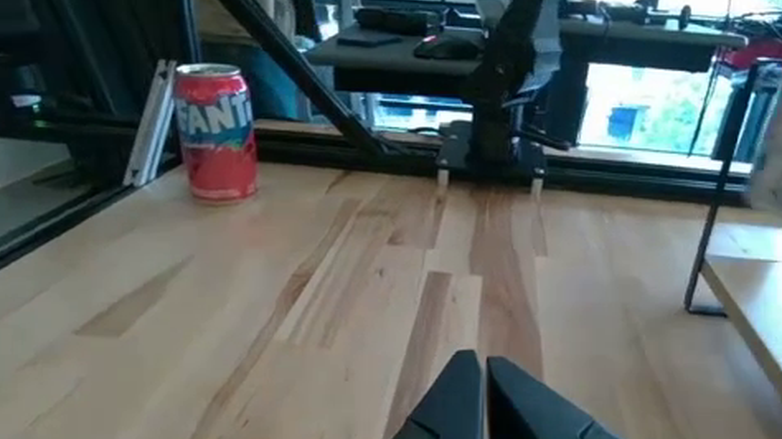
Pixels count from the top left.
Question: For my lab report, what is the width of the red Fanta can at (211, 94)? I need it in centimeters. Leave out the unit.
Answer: 6.2

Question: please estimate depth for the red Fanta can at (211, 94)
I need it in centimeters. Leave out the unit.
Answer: 46.9

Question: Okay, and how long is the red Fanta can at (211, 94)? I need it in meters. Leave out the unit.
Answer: 0.124

